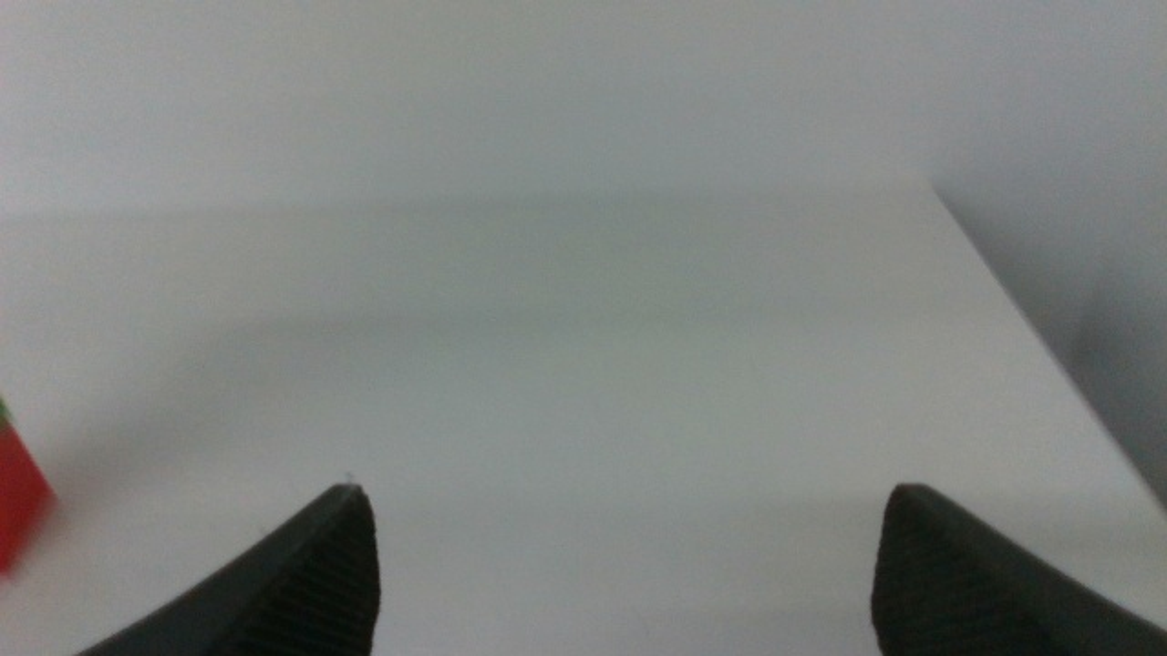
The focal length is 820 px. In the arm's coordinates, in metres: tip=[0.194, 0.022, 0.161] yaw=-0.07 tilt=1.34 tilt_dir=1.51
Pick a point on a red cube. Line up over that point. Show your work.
Red cube: at (15, 496)
Going straight down, the gripper lands: below the picture
Offset right in the picture ~ -0.255 m
Offset up in the picture ~ 0.170 m
Picture right, in the arm's axes = (cos(yaw), sin(yaw)) = (cos(-0.07), sin(-0.07)) = (0.998, -0.070)
Picture up, in the arm's axes = (-sin(yaw), cos(yaw)) = (0.070, 0.998)
Move = offset right * picture right + offset up * picture up = -0.255 * (0.998, -0.070) + 0.170 * (0.070, 0.998) = (-0.243, 0.188) m
New position = tip + move = (0.194, 0.022) + (-0.243, 0.188) = (-0.049, 0.210) m
Length of the move = sqrt((-0.243)**2 + 0.188**2) = 0.307 m
Lined up before moving (within 0.02 m)? 0.307 >= 0.02, so no
